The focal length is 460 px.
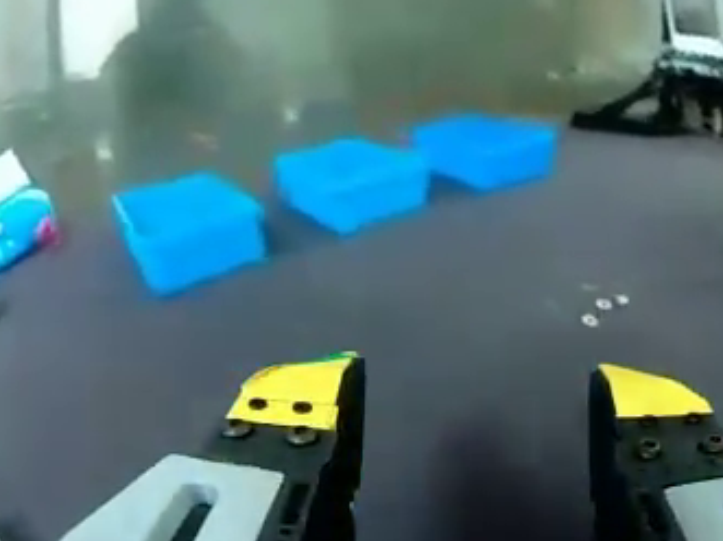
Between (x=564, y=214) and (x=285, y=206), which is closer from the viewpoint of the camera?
(x=564, y=214)

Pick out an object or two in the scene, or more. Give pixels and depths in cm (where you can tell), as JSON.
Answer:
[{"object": "blue-and-white packet", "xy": [7, 221]}, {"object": "dark table", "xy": [492, 319], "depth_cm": 29.6}]

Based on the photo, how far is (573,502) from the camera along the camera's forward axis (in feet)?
0.542

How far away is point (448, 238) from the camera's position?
0.413 metres

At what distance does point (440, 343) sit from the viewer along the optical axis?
0.282 m

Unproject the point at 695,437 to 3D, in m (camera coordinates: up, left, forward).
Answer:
(-0.035, -0.057, 0.065)

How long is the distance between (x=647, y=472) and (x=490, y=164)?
0.472 meters

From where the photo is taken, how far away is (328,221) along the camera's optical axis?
0.462 meters

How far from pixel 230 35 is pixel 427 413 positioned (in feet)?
1.853

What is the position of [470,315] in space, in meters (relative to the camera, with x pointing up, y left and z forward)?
(-0.031, -0.071, 0.304)

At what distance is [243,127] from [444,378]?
51.7cm

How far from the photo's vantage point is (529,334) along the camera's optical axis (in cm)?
27.4

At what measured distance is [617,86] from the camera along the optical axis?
106.5 cm

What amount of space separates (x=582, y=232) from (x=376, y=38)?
48.9 cm

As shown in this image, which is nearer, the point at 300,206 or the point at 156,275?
the point at 156,275

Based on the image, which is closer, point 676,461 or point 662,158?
point 676,461

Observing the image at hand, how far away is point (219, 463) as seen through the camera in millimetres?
69

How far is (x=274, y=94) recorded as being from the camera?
64.5 centimetres
